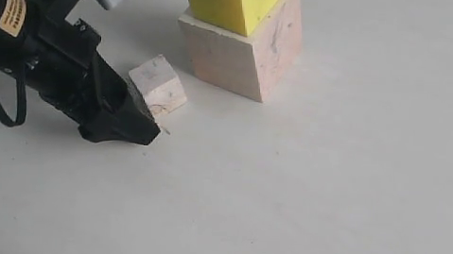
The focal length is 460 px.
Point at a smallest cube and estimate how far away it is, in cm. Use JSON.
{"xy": [156, 81], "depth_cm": 45.6}
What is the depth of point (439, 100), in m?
0.414
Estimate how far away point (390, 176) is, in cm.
38.8
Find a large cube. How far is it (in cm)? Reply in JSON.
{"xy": [246, 65], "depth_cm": 41.6}
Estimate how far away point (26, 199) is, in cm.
45.8
